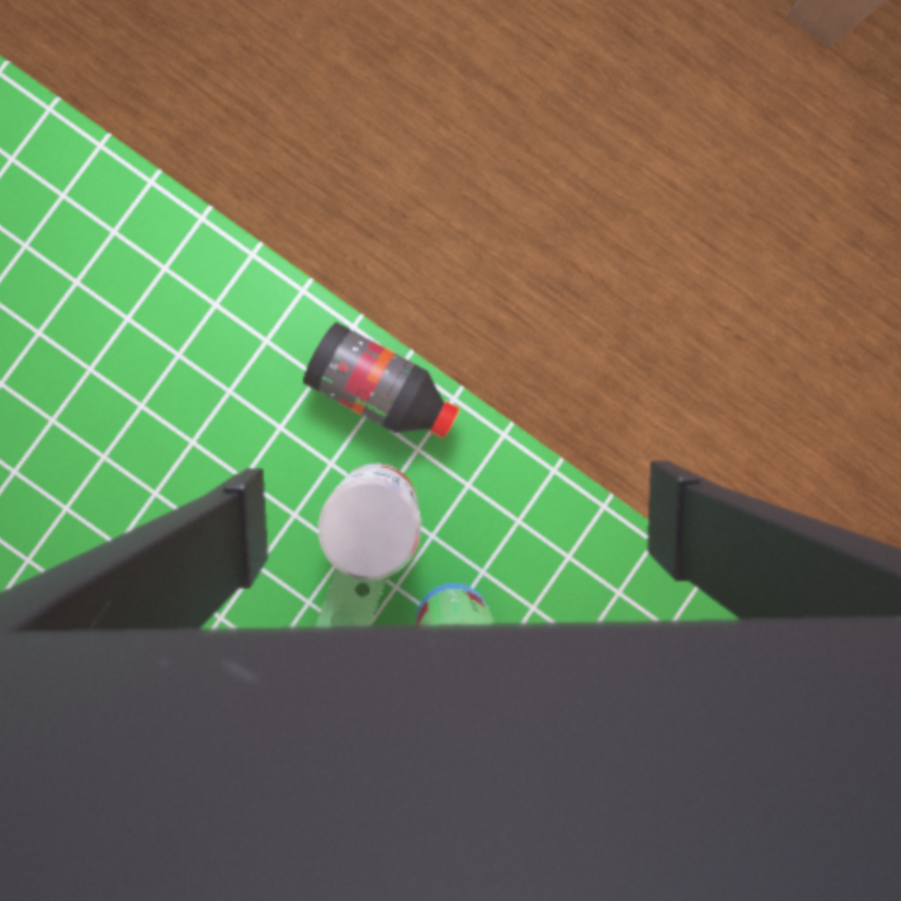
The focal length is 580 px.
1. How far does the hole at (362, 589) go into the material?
around 0.9cm
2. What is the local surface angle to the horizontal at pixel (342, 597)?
around 0 degrees
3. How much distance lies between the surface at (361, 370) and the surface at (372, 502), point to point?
around 11.0cm
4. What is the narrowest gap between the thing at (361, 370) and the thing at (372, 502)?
around 3.1cm
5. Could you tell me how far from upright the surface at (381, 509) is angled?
around 90 degrees
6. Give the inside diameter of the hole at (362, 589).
around 1.2cm
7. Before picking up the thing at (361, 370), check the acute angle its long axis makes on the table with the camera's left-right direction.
around 28 degrees
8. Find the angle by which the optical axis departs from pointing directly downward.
around 6 degrees
